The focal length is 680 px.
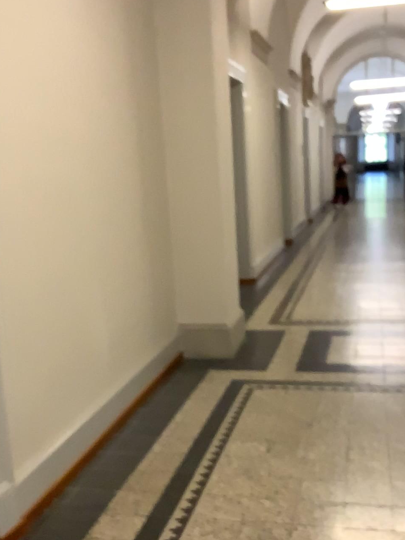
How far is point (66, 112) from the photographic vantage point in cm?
345

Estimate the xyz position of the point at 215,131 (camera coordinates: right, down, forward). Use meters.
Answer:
(0.10, -0.99, 4.97)

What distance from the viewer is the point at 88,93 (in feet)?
12.2

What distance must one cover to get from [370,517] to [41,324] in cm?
164

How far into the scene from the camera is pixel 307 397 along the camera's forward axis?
13.6 ft

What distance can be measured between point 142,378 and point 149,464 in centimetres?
105

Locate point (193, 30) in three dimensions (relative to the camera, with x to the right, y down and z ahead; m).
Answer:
(-0.06, -1.65, 4.80)

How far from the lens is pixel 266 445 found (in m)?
3.47

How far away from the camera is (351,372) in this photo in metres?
4.54

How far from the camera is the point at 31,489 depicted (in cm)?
292

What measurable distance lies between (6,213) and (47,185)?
1.39ft

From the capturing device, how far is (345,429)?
3.60m

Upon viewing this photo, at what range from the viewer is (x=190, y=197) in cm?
500

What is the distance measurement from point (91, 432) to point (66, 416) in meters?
0.25

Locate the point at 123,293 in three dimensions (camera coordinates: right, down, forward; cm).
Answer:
(-47, 14, 414)

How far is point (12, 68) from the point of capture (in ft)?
9.64
